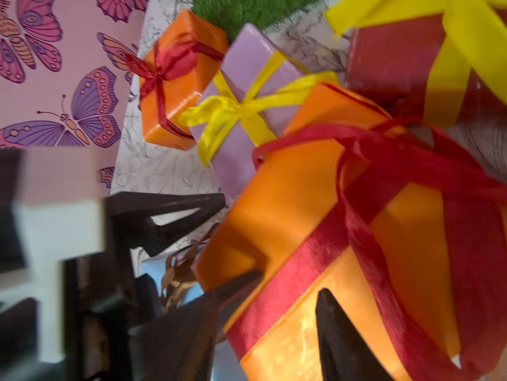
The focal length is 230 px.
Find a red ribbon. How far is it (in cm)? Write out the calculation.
Location: (475, 224)
Edge pixels: (399, 356), (425, 146)
Size in the image = sqrt((425 - 399)^2 + (356 - 146)^2) = 212 px
Actual size: about 9.2 cm
Distance = focal length * actual size / size in the image = 230 * 9.2 / 212 = 10.0 cm
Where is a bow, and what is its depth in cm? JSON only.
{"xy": [220, 111], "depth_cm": 23.1}
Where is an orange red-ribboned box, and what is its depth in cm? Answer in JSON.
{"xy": [453, 241], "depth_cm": 10.4}
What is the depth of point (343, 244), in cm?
13.0
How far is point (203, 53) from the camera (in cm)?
29.4
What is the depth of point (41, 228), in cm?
7.4
